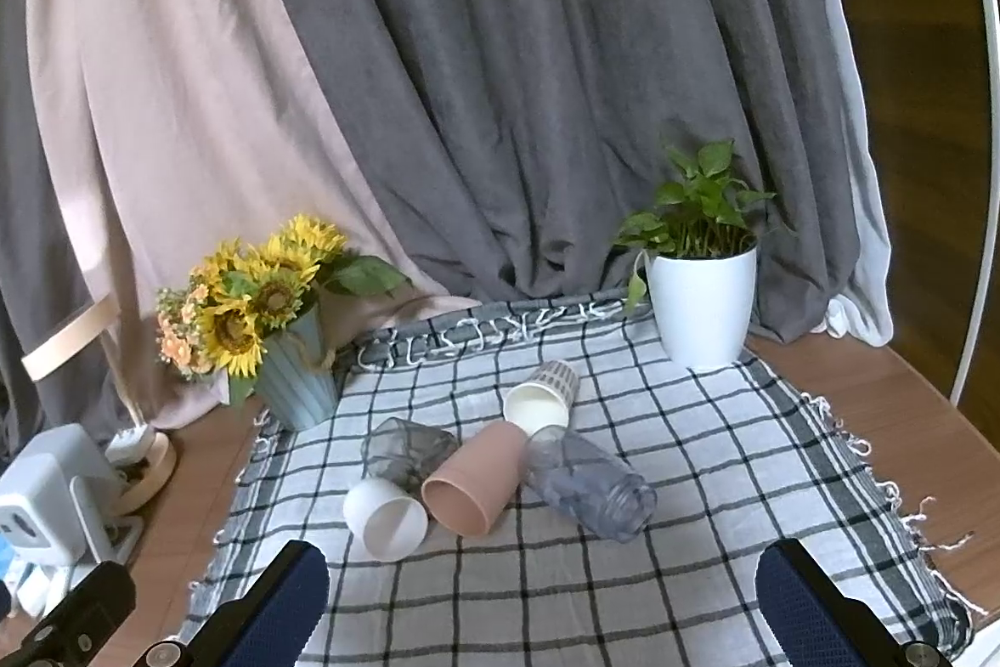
> Is the pink cup at (470,490) or is the checked cloth at (526,666) the farther one from the camera?
The pink cup
> More than 0.09 meters wide: is that true of the pink cup at (470,490)? (yes/no)
No
